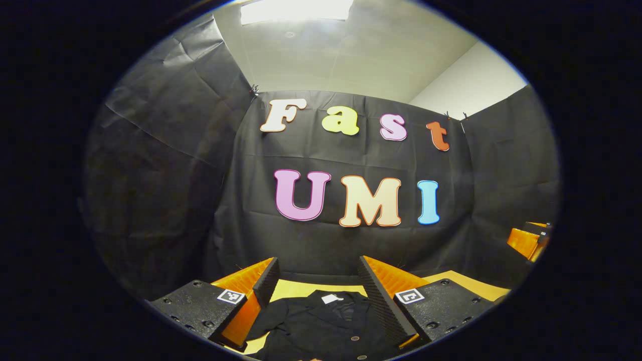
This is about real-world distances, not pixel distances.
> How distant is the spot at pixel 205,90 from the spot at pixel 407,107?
121.9 centimeters
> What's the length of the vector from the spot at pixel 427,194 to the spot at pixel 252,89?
143.2 centimeters
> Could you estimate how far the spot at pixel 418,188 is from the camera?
74.9 centimeters
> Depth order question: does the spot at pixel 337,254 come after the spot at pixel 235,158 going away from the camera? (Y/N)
N
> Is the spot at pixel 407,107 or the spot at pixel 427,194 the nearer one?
the spot at pixel 427,194
